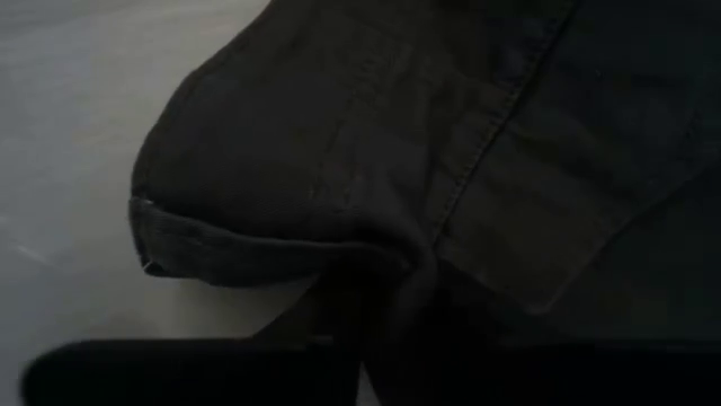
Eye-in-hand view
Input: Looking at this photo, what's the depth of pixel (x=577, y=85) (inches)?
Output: 6 in.
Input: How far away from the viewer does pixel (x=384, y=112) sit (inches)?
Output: 5 in.
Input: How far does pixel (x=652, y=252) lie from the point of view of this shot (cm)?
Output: 14 cm.
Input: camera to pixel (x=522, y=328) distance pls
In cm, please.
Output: 6 cm.
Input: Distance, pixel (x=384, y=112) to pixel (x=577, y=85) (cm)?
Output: 8 cm.
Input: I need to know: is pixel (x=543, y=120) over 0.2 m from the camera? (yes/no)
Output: No.
